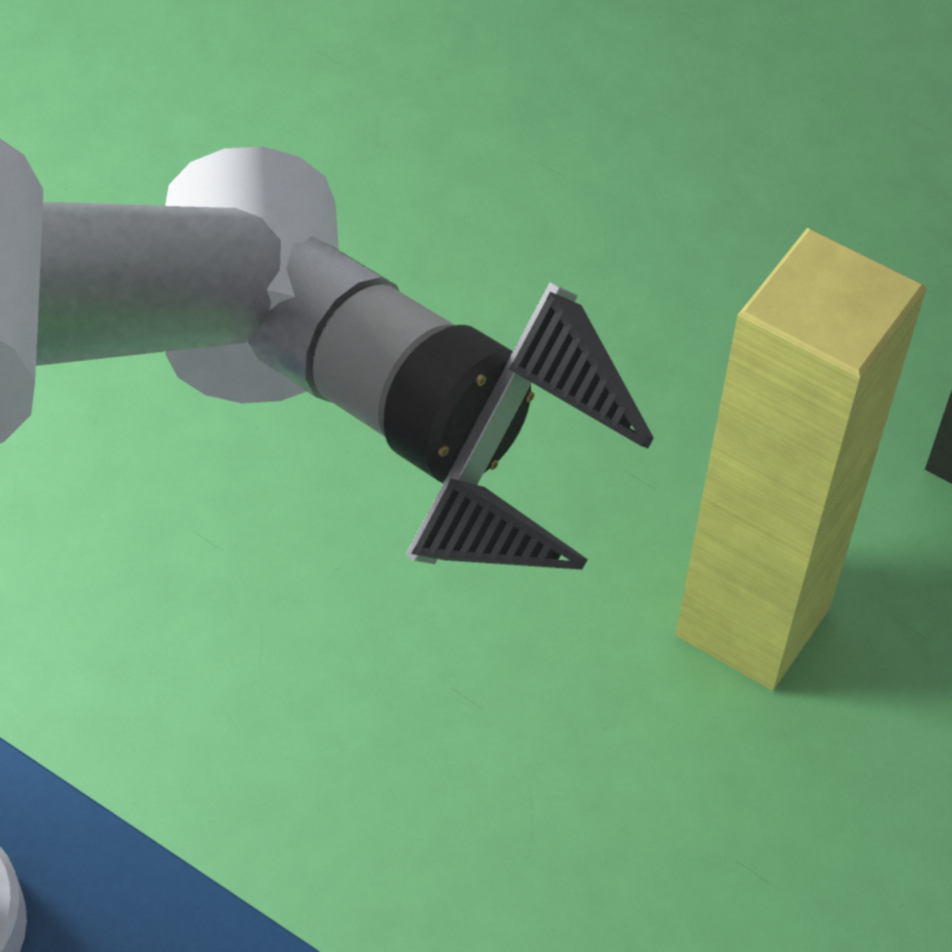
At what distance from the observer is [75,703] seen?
2.093 metres

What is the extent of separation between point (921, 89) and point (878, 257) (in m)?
0.293

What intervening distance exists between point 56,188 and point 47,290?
1804mm

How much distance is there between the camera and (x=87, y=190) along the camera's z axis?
2.497 m

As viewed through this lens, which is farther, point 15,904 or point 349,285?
point 15,904

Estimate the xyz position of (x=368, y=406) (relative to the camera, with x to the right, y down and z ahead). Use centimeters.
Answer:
(-4.6, -3.0, 91.3)

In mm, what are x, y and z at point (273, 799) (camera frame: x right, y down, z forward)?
(-196, 313, 2036)

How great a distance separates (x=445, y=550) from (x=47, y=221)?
229 mm

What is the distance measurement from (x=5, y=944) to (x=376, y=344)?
1.377ft

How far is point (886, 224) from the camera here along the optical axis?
2497 mm

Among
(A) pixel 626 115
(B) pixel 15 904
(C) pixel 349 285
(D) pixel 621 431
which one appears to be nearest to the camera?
(D) pixel 621 431

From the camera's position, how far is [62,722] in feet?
6.824

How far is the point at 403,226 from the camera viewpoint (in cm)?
247.6

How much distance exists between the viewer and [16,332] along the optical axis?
69.5cm

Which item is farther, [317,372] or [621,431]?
[317,372]

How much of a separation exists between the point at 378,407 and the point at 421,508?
4.374ft

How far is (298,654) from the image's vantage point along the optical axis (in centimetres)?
213.2

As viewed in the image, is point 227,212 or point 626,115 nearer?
point 227,212

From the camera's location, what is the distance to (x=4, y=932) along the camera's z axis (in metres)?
1.113

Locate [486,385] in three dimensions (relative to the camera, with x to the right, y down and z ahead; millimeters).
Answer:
(5, -39, 894)

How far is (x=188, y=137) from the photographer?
8.373ft

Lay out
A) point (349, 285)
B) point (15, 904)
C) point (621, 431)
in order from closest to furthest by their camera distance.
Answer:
point (621, 431) → point (349, 285) → point (15, 904)

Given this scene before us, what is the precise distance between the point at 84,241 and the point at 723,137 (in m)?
1.878
